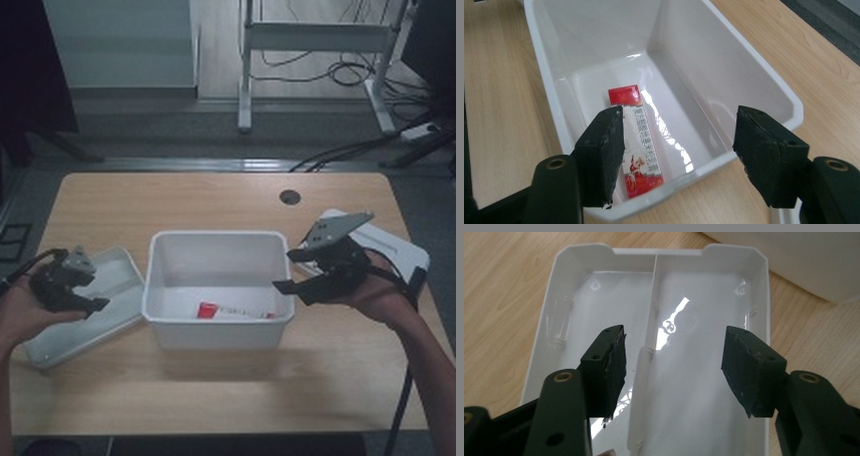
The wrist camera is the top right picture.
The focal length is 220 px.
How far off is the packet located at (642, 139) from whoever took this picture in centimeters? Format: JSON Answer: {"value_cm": 25.8}
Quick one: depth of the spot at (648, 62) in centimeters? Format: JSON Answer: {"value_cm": 35.0}
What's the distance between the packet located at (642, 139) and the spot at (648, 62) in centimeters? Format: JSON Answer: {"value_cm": 14.5}
